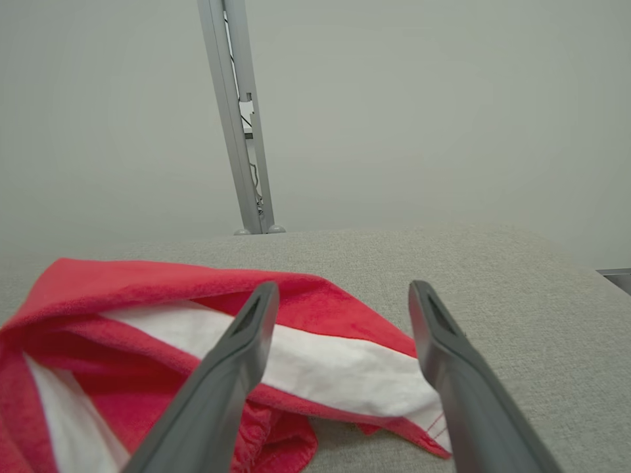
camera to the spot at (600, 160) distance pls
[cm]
Approx. 68.7 centimeters

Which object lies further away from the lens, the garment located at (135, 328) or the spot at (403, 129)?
The spot at (403, 129)

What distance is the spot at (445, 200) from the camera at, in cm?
Approx. 72.4 centimeters

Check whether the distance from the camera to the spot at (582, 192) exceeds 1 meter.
No

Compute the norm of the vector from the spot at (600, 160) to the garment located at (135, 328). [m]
Approx. 0.928 meters

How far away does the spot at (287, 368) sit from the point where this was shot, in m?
Approx. 0.134 meters

